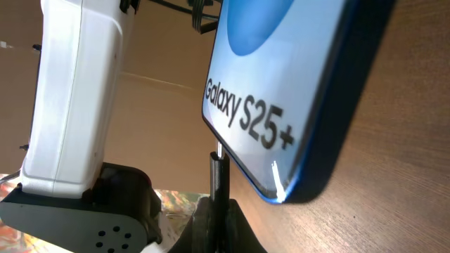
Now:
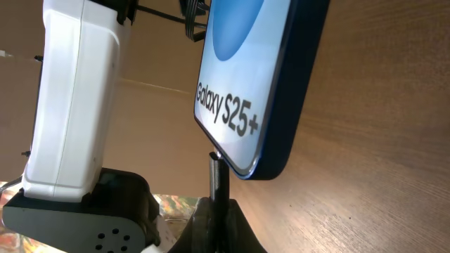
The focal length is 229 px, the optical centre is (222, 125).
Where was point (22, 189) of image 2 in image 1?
[20, 184]
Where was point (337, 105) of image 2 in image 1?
hidden
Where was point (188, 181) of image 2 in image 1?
[188, 177]
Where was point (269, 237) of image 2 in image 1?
[270, 234]
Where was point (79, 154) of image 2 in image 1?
[81, 148]
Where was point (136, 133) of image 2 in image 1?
[136, 128]
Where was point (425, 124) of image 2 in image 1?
[435, 122]
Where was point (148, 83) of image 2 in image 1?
[150, 78]
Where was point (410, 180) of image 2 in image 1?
[418, 180]
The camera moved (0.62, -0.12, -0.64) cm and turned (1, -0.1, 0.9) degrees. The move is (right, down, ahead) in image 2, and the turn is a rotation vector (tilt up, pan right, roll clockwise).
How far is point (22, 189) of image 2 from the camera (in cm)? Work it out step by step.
In image 1: (20, 184)
Lens distortion: small
Without the rotation = (20, 184) rotated by (-1, 0.1, -0.9) degrees = (21, 191)
Disparity in y = 191 - 189 = 2 px, too small to triangulate
Depth by eye ≈ 20.8 cm
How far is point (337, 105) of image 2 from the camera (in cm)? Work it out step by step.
In image 1: hidden, so can't triangulate
Depth by eye ≈ 37.0 cm
